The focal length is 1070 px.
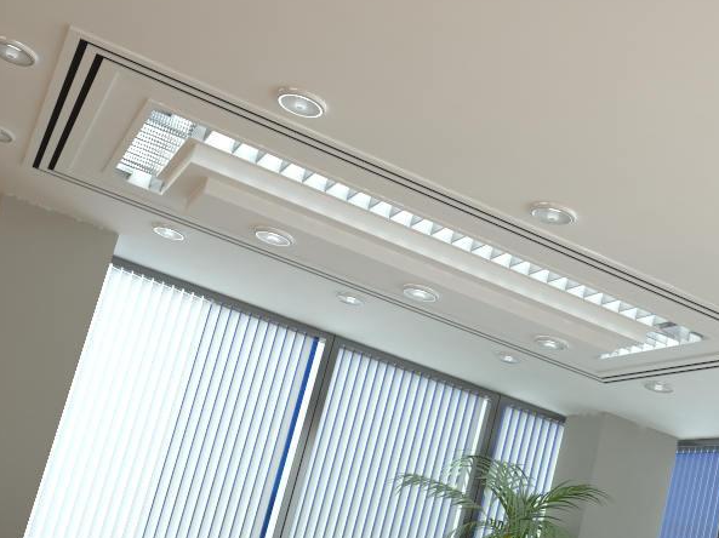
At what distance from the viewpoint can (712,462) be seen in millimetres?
8951

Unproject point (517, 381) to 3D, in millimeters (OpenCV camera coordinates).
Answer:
(1295, 918, 8700)

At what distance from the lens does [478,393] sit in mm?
9224

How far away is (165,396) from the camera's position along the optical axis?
8.29 m

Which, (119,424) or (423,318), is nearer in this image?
(423,318)

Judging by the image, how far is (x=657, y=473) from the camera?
9007mm

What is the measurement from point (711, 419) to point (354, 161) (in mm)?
4427

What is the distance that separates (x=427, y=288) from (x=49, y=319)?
2.72m

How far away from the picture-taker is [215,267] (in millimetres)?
7799

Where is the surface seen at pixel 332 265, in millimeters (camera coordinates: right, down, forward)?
(-155, -12, 6365)

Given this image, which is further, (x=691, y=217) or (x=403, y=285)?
(x=403, y=285)

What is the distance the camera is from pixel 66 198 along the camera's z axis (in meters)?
7.15

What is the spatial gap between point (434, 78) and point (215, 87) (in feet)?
3.71

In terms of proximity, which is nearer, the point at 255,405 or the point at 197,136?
the point at 197,136

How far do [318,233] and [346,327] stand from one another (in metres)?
2.65

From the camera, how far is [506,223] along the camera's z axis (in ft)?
18.0

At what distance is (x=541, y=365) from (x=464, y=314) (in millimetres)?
1658

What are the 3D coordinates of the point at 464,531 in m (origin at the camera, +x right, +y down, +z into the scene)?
(0.90, 2.24, 8.93)

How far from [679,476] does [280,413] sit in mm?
3609

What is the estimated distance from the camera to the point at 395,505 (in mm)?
8867

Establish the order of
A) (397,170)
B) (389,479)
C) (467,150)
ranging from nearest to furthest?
(467,150)
(397,170)
(389,479)

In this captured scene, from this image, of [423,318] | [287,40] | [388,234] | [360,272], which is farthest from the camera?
[423,318]

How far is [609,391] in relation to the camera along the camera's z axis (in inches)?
325
